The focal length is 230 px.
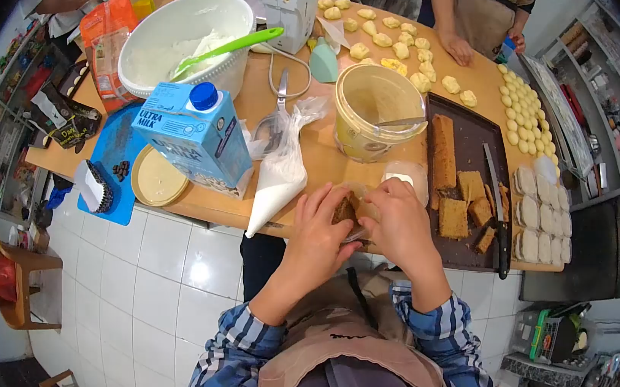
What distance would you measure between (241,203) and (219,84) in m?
0.186

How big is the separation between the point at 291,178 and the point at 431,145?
0.276m

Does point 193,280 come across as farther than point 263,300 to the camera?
Yes

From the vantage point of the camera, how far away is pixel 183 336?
2.867 feet

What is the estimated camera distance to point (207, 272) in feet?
3.198

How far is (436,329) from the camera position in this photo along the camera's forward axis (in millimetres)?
231

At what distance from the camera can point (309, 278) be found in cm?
27.1

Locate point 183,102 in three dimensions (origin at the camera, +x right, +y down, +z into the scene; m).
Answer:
(-0.119, -0.087, 0.186)

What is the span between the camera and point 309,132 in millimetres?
402

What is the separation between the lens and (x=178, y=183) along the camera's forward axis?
35.1cm

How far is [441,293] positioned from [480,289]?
1220 millimetres

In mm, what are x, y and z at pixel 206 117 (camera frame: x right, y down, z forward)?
(-90, -67, 181)

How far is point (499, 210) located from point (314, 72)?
48.4 centimetres

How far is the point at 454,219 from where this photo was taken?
0.359 metres

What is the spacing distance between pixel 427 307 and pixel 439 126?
0.325 m

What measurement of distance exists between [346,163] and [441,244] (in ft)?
0.736

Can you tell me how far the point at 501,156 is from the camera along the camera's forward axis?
42.2 cm

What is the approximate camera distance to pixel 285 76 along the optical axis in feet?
1.403

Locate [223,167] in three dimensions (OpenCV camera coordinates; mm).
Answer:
(-91, -28, 235)
